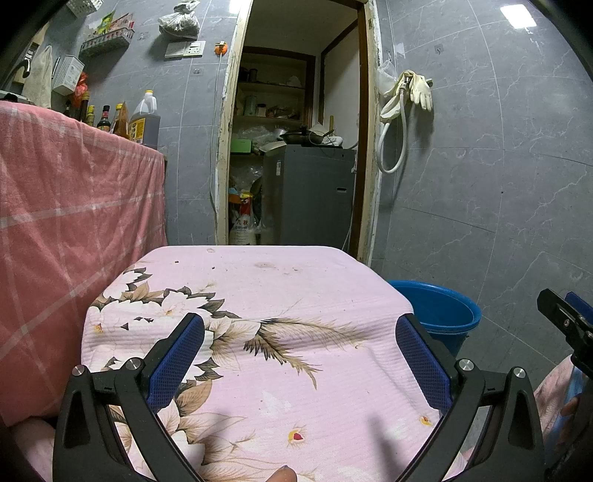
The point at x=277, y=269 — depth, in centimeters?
Maybe 39.5 centimeters.
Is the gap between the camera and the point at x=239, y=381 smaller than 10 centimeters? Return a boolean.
false
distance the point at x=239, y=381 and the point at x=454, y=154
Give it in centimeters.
That's roughly 98.3 centimeters.
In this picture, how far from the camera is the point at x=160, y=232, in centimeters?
Maybe 64.9 centimeters.
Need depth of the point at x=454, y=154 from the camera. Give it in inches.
Maybe 27.0 inches.
